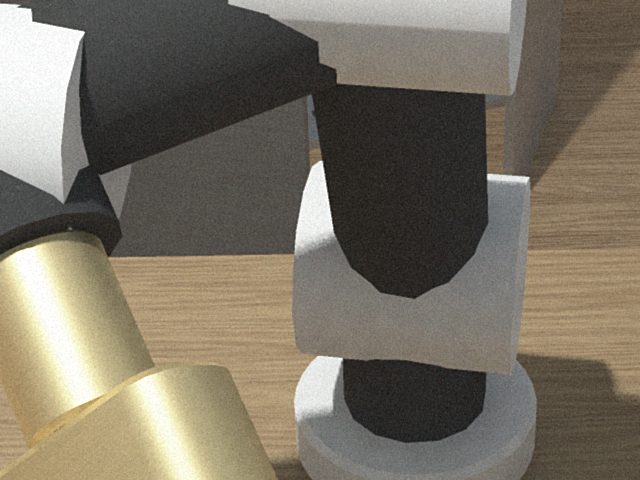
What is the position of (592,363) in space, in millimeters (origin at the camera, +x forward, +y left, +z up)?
(1046, -164, -74)

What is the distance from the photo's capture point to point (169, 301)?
1108mm

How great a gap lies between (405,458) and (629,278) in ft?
0.822

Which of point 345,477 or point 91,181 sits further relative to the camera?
point 345,477

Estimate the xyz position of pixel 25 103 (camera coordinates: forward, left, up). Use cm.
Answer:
(68.5, 11.6, 5.4)

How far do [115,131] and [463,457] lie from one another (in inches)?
12.62

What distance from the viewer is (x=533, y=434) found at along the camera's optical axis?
38.17 inches

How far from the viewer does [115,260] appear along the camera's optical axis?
114.5 cm

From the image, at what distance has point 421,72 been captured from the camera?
0.702 m

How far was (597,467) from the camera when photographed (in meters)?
0.975

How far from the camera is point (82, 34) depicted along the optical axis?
69.7 centimetres

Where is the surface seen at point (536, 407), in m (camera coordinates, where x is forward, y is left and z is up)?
(1.016, -0.127, -0.098)

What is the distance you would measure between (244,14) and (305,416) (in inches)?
13.07

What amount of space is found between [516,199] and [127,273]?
1.117 feet

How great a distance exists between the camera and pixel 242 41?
695mm

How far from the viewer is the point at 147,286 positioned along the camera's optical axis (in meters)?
1.121

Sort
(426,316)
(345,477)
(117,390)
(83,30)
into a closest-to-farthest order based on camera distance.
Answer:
(117,390) < (83,30) < (426,316) < (345,477)

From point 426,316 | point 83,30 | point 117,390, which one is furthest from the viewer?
point 426,316

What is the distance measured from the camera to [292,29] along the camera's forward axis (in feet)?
2.277

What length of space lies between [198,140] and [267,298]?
25.26 inches

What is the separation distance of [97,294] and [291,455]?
0.326 metres

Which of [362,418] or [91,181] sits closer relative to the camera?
[91,181]

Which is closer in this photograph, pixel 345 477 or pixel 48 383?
pixel 48 383
